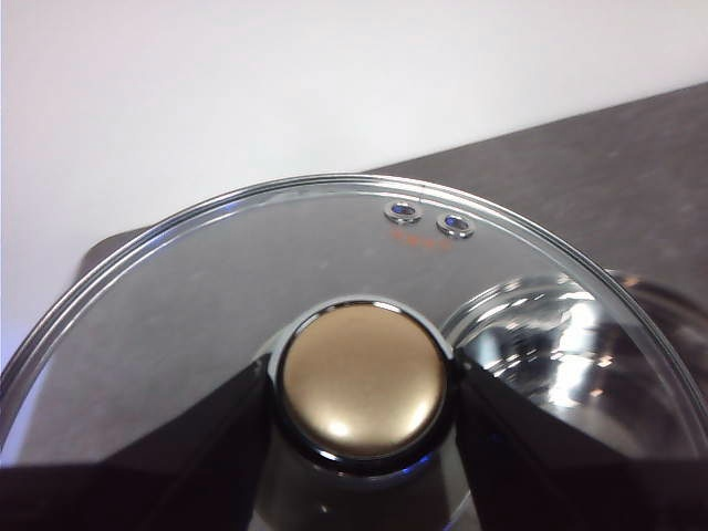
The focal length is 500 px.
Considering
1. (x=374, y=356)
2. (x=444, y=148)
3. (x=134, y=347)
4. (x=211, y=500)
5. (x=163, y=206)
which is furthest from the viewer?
(x=444, y=148)

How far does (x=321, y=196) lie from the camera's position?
21.7 centimetres

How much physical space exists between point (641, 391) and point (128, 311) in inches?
7.19

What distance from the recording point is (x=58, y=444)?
0.149 metres

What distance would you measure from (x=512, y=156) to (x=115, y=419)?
31.21 inches

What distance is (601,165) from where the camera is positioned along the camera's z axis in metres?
0.774

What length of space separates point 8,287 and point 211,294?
829 mm

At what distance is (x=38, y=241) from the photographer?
79.0 cm

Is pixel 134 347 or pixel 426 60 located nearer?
pixel 134 347

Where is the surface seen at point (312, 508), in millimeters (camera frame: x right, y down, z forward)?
(-12, 56, 117)

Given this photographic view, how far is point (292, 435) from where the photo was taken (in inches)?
4.16

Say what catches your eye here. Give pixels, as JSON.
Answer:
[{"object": "glass lid", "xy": [210, 299]}]

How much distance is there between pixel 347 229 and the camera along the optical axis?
0.676 feet

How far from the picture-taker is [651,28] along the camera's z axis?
78.1cm

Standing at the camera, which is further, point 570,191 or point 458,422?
point 570,191

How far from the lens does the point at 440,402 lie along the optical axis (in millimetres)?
110

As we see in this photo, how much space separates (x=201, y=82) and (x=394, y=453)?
0.695m

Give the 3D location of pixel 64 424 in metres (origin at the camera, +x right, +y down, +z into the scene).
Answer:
(-0.090, 0.048, 0.152)
